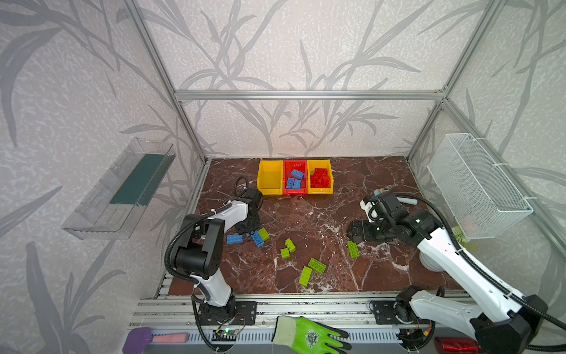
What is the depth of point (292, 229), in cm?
95.4
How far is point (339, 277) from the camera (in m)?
0.83
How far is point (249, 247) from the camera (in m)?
0.91
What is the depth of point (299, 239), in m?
0.93
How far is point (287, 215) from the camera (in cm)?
100.3
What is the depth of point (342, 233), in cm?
94.0
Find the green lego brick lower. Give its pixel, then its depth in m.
(314, 263), 0.841 m
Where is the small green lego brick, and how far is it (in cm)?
(285, 253), 87.4 cm
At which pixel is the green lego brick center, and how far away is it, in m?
(289, 244), 0.887 m
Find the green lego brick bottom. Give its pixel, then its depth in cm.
(305, 275), 81.7 cm
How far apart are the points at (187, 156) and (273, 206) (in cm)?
52.6
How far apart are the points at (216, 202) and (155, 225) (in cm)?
26.2
